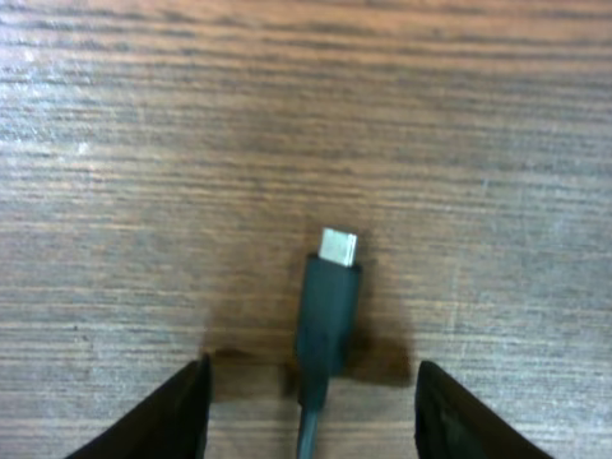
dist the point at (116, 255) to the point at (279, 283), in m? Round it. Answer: Approx. 0.04 m.
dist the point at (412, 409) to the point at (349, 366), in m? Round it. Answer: Approx. 0.02 m.
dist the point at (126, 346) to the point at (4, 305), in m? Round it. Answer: Approx. 0.03 m.
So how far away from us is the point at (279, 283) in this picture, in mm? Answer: Approx. 92 mm.
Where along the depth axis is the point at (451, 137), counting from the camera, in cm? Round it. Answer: Approx. 9 cm.
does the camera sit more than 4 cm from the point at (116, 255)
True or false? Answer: True.
